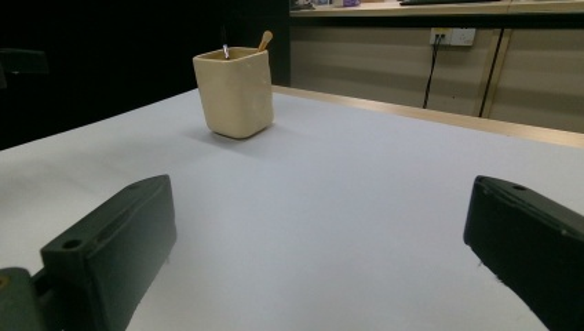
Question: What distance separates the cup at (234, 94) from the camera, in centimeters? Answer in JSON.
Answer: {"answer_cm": 38.6}

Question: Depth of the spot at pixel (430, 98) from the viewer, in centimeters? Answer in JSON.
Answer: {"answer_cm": 145.0}

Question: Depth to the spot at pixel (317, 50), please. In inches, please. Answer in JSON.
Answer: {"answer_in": 66.2}

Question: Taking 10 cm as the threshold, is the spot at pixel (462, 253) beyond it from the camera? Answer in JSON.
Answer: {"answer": true}

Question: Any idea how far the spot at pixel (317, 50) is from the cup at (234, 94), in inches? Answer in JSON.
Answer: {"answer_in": 56.1}

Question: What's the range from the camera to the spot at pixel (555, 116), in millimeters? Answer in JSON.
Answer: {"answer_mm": 1218}

